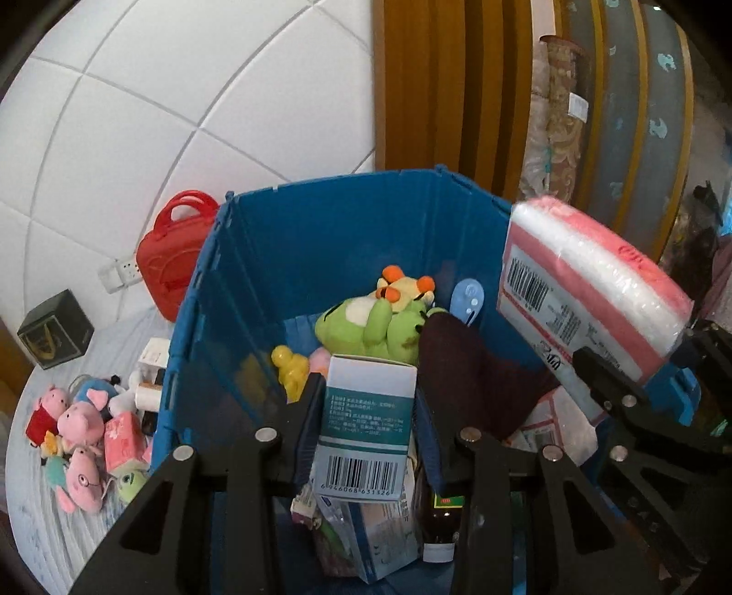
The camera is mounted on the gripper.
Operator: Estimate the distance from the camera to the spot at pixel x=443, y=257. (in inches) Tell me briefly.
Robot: 20.1 inches.
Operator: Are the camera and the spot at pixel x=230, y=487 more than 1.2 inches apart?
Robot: Yes.
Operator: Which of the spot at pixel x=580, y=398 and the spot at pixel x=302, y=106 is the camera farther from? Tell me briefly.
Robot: The spot at pixel x=302, y=106 is the farther one.
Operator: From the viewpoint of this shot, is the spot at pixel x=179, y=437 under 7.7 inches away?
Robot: Yes.
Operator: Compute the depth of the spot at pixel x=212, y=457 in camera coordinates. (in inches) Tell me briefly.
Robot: 2.6 inches or so.
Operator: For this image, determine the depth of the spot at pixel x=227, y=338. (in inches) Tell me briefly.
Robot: The depth is 9.7 inches.
